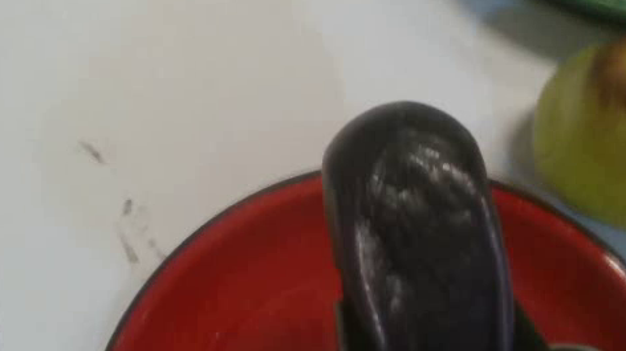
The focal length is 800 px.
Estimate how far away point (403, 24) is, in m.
0.370
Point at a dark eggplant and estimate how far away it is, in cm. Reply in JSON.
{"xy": [407, 199], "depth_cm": 16.1}
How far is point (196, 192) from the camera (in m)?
0.375
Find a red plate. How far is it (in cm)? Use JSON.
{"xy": [236, 305], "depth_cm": 35.3}
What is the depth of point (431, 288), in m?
0.157
